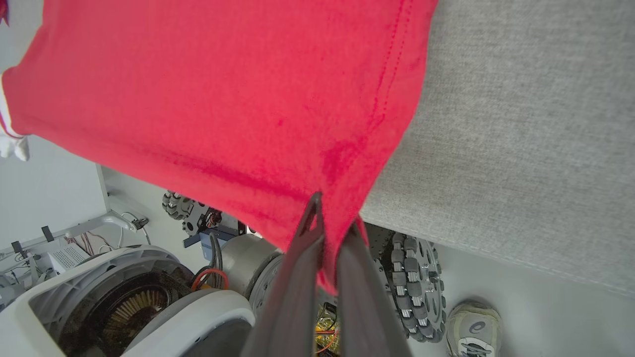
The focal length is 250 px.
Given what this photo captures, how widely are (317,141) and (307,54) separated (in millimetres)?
51

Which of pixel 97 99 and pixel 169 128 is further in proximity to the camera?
pixel 97 99

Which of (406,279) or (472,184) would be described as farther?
(406,279)

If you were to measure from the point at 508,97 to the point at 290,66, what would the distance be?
0.12 metres

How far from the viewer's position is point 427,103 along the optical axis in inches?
5.22

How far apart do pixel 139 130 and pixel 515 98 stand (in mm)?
275

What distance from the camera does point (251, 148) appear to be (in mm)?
171

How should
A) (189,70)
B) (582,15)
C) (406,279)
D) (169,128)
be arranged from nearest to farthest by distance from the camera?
(582,15)
(189,70)
(169,128)
(406,279)

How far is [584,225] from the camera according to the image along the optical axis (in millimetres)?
114

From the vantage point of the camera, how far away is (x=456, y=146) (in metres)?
0.13

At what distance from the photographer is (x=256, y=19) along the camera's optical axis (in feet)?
0.50

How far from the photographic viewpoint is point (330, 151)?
0.14m

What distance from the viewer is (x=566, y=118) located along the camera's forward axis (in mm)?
105

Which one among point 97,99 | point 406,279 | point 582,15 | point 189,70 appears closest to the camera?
point 582,15

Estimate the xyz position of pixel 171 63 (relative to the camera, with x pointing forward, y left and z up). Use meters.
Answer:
(0.185, 0.112, 0.088)

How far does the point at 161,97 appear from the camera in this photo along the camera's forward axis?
0.20 m

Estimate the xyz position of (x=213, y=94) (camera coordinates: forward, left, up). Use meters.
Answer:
(0.176, 0.075, 0.060)

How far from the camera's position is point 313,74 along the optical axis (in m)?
0.14

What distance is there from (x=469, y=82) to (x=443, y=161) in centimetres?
4.2

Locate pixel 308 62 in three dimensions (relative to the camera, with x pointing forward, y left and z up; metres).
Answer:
(0.143, 0.005, 0.067)

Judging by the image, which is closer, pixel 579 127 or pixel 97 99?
pixel 579 127
